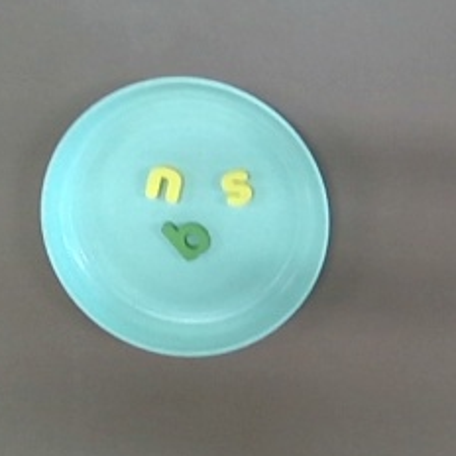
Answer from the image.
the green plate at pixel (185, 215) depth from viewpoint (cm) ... 54.2
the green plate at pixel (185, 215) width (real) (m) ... 0.201
